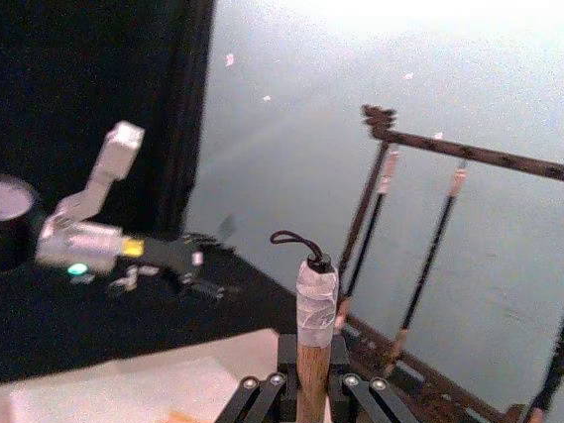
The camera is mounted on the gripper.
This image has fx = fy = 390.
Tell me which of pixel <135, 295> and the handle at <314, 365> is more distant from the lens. pixel <135, 295>
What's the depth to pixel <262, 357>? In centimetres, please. 55.0 centimetres
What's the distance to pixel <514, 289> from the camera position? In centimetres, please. 49.7 centimetres
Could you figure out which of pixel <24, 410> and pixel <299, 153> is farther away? pixel <299, 153>
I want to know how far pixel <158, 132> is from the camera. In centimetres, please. 107.9 centimetres
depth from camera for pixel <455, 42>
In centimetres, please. 57.2 centimetres
